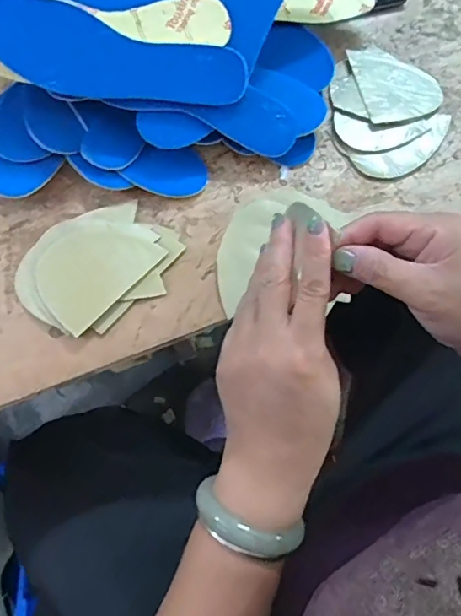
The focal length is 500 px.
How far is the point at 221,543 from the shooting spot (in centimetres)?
30.9

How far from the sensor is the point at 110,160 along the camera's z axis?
47.1cm

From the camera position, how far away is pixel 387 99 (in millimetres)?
477

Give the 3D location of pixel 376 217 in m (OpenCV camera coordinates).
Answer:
(0.088, -0.055, 0.294)

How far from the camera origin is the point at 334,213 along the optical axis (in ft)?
1.51

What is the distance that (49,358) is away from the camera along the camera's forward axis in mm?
434

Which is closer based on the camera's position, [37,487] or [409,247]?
[409,247]

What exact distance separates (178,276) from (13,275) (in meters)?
0.15

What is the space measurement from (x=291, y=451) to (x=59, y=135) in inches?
14.23

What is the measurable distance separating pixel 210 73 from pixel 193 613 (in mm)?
410

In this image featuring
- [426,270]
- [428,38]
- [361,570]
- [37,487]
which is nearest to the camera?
[361,570]

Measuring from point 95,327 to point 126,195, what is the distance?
0.13 metres

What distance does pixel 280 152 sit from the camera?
0.47 m

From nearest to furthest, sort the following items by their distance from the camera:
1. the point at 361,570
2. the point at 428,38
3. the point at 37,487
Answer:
1. the point at 361,570
2. the point at 428,38
3. the point at 37,487

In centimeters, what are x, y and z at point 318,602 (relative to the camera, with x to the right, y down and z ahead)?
(4.3, 14.0, 25.8)

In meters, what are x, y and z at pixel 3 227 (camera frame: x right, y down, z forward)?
(-0.217, -0.079, 0.485)

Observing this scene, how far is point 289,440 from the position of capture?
30.1cm

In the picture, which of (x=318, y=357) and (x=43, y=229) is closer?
(x=318, y=357)

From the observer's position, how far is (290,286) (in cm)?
31.1

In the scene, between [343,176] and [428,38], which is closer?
[343,176]

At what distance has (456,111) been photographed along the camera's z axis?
0.48 meters

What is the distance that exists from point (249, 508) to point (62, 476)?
34.2 cm

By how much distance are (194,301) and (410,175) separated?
0.24m
